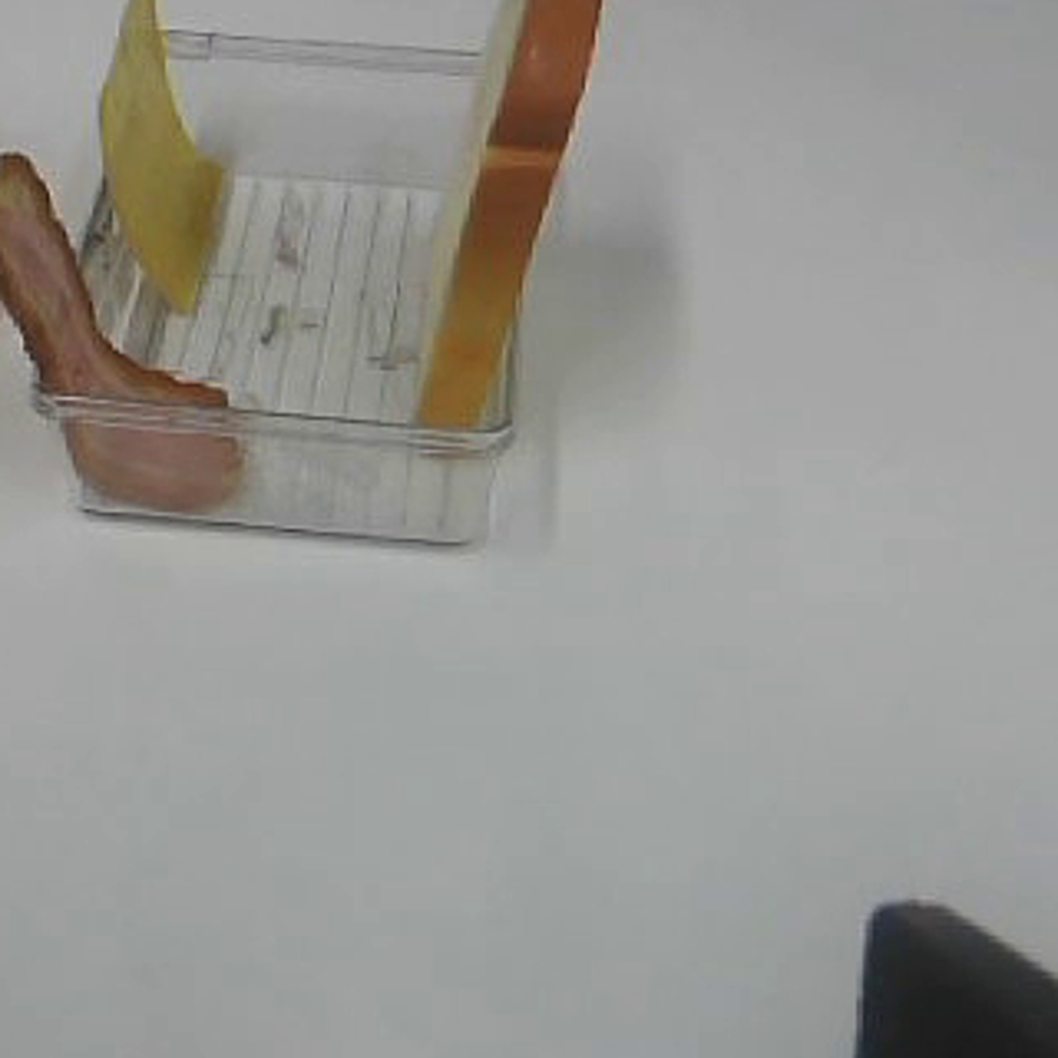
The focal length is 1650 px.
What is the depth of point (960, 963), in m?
0.105
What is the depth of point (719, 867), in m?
0.409
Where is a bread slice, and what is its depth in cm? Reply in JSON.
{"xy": [543, 34], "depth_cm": 40.3}
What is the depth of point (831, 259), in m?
0.563
